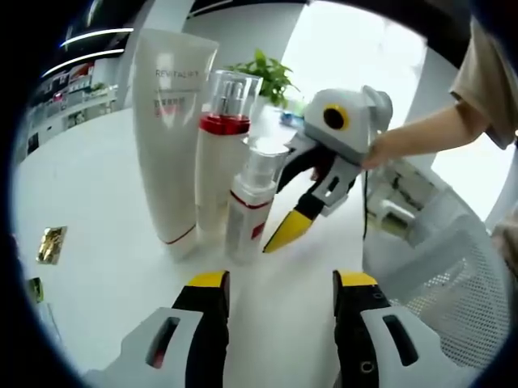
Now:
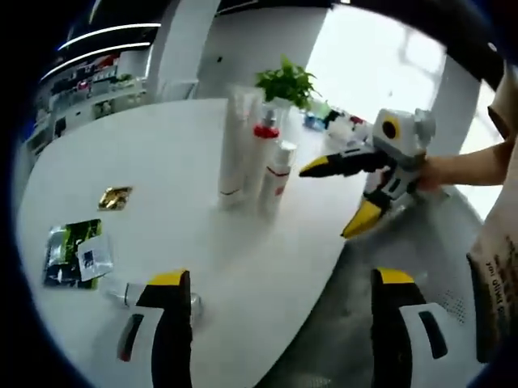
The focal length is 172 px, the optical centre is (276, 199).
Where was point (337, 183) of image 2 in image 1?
hidden
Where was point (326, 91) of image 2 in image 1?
[304, 86]
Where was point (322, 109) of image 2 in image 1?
[300, 106]
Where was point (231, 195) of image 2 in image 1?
[176, 242]
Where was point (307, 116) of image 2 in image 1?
[283, 114]
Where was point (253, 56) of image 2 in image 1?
[225, 57]
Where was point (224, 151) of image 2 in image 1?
[143, 172]
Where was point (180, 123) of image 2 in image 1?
hidden
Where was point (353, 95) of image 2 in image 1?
hidden
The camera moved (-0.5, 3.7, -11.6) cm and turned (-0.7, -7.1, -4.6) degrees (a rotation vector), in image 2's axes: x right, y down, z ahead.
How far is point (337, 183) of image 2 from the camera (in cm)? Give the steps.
In image 1: hidden, so can't triangulate
Depth by eye: about 46.8 cm
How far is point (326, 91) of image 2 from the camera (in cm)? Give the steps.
In image 1: (304, 86)
Lens distortion: too large to triangulate
Depth by eye: about 195.0 cm
